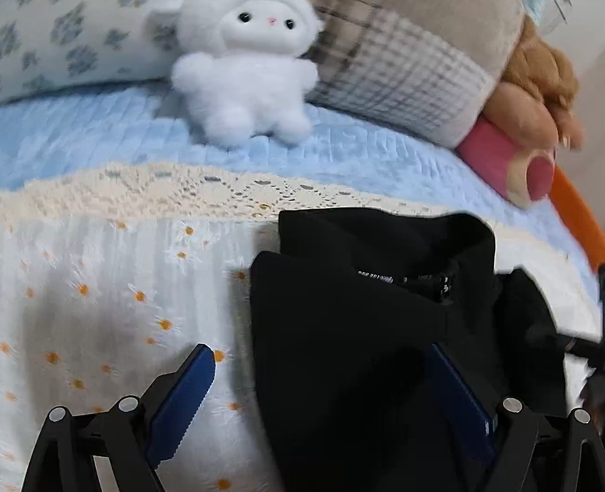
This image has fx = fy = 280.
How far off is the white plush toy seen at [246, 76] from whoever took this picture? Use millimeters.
about 182 millimeters
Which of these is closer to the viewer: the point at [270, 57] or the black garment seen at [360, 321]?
the black garment seen at [360, 321]
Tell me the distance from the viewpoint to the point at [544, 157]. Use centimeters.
about 39.0 centimeters
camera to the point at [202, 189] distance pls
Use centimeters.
about 15.3 centimeters
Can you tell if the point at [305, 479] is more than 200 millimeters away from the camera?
no
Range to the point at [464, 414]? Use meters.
about 0.069 meters
